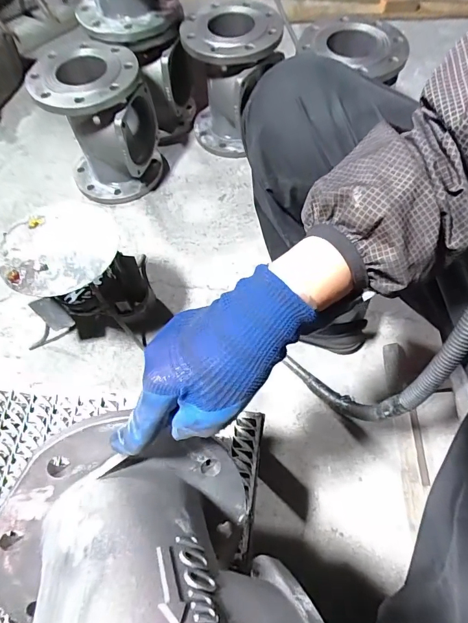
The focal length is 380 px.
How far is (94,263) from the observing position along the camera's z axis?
516mm

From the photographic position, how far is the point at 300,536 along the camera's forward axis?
1.881ft

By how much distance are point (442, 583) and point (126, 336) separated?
598 mm

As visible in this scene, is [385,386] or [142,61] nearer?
[385,386]

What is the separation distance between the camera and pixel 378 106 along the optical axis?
364 mm

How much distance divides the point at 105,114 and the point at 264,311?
0.678m

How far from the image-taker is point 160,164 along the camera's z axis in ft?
3.109

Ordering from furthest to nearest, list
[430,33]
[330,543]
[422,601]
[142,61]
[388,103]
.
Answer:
1. [430,33]
2. [142,61]
3. [330,543]
4. [388,103]
5. [422,601]

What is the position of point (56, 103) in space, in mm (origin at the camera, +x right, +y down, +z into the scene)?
(-316, -372, 676)

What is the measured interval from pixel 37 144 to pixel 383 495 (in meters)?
1.115

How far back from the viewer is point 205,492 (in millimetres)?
347

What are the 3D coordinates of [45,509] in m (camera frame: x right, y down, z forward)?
(-0.150, 0.158, 0.302)

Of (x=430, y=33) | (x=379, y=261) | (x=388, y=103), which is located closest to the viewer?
(x=379, y=261)

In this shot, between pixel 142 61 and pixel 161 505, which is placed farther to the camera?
pixel 142 61

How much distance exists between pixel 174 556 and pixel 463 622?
195 millimetres

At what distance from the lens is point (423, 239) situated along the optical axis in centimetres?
23.7

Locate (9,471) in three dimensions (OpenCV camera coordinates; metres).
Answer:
(-0.260, 0.186, 0.439)

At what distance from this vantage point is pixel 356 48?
0.755m

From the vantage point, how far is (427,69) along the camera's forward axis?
1.154 m

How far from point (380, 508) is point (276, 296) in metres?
0.510

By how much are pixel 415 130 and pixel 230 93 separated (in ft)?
2.341

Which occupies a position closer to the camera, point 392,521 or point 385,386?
point 392,521

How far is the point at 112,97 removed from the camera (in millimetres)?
681
